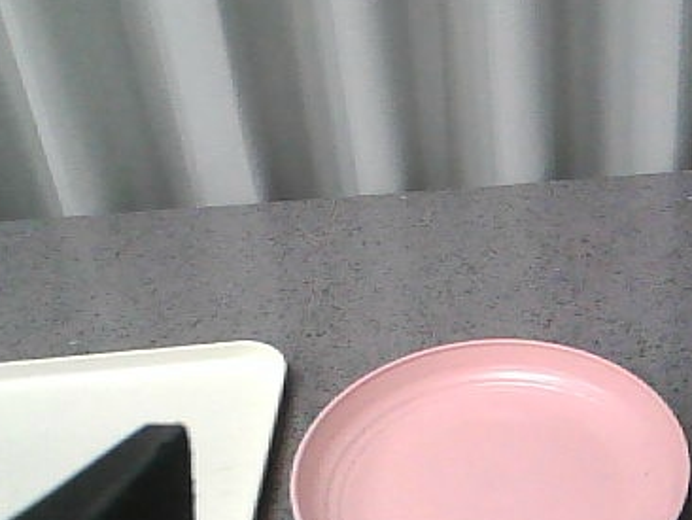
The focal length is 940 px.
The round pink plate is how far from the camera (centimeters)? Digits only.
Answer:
48.2
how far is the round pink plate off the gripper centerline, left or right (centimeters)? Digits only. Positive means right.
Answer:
0.7
